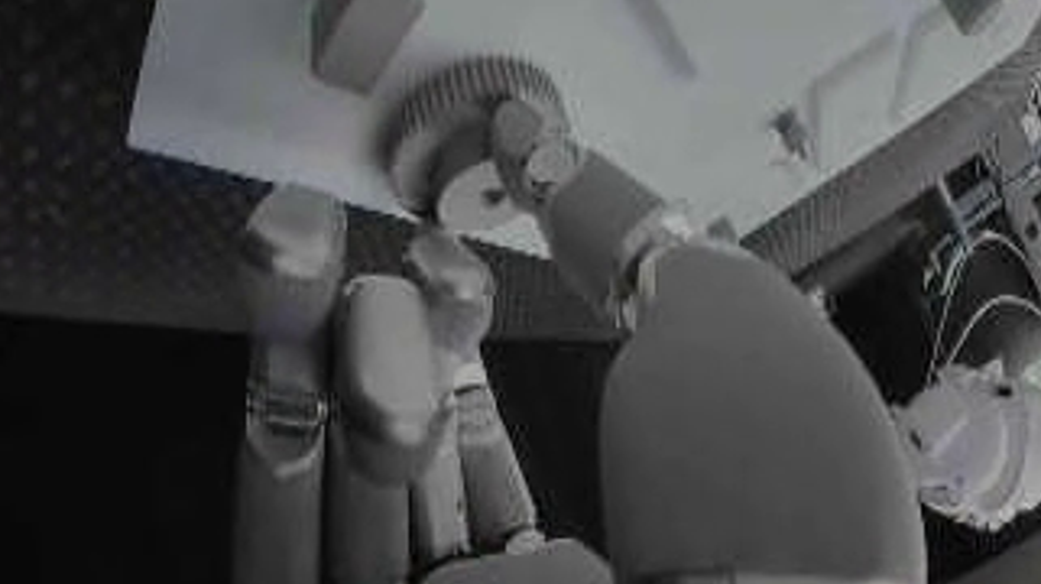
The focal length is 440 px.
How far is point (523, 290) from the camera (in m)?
0.294
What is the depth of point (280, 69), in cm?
9.5
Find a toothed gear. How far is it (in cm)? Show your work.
Location: (458, 98)
Edges: (388, 171), (544, 71)
Apparent size = sqrt((544 - 388)**2 + (171 - 71)**2) = 185 px
Physical size ~ 5.2 cm
Distance = focal length * physical size / apparent size = 440 * 5.2 / 185 = 12.4 cm
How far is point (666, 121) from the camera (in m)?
0.176
